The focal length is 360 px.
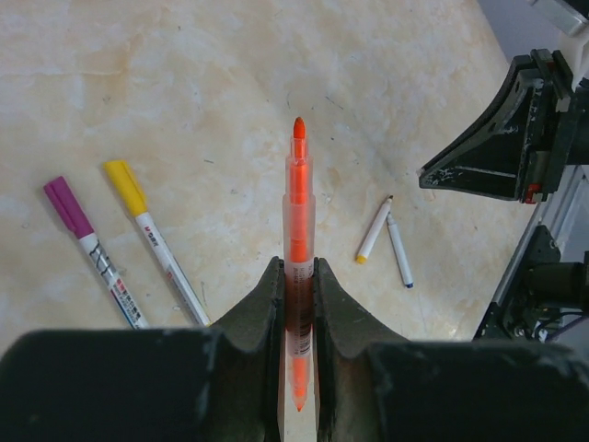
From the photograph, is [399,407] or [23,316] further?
[23,316]

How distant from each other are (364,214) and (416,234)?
0.080 metres

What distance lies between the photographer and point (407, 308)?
38.9cm

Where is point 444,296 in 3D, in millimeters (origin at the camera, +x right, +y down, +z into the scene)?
(173, 89, 424)

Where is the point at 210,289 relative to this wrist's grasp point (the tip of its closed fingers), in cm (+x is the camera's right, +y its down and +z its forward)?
(-7.0, 3.3, 12.8)

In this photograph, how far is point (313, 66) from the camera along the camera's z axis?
35.8cm

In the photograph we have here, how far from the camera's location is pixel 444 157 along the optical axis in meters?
0.306

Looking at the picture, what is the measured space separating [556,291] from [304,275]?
19.48 inches

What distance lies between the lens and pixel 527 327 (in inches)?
19.04

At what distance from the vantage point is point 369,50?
405mm

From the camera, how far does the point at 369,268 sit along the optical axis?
366mm

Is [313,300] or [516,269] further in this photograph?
[516,269]

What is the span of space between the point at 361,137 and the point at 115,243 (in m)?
0.257

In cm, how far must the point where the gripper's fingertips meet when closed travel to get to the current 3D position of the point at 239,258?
15.2

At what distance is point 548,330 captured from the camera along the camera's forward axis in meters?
0.532

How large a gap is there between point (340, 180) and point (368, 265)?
9.2 cm

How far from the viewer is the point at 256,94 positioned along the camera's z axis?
319mm

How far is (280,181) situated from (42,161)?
0.574 feet

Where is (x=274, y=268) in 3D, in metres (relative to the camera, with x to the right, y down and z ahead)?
(-0.009, 0.017, 0.131)

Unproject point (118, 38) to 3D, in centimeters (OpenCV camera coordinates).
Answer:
(-13.3, -13.5, 26.2)

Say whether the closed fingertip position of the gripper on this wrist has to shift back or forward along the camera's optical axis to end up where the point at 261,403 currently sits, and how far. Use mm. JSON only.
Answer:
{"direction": "back", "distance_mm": 88}

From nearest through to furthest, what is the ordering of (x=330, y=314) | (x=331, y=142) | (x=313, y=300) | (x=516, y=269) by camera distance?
(x=330, y=314)
(x=313, y=300)
(x=331, y=142)
(x=516, y=269)

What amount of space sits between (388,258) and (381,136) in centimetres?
13.4

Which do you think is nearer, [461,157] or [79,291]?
[79,291]

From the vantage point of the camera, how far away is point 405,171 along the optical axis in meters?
0.413

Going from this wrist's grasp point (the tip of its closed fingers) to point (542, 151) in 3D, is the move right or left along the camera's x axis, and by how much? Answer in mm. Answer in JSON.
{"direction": "right", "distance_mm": 173}

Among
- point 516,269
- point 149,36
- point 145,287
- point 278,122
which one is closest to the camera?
point 145,287
